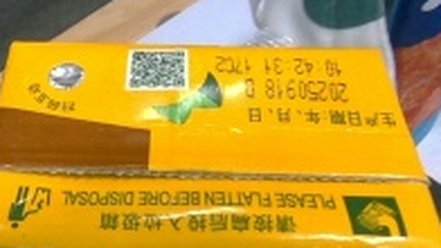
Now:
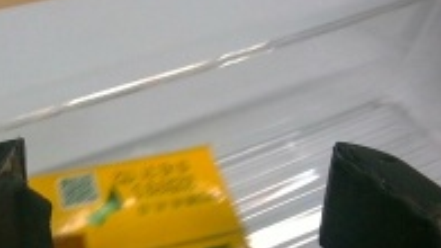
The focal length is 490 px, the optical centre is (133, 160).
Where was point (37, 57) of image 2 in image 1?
out of view
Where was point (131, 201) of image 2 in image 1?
moved
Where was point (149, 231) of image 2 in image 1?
moved
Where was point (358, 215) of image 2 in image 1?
on the gripper
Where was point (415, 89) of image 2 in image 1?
hidden
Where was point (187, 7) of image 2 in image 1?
out of view
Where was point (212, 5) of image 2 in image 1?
out of view
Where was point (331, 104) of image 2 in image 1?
out of view
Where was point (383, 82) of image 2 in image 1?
hidden
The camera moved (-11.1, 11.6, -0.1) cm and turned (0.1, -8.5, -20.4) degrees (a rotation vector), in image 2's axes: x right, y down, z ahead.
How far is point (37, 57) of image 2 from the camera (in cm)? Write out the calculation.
Match in image 1: out of view, so can't triangulate
Depth ~ 33.3 cm
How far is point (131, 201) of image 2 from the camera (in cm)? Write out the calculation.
Match in image 1: it moved, so can't triangulate
Depth ~ 12.5 cm
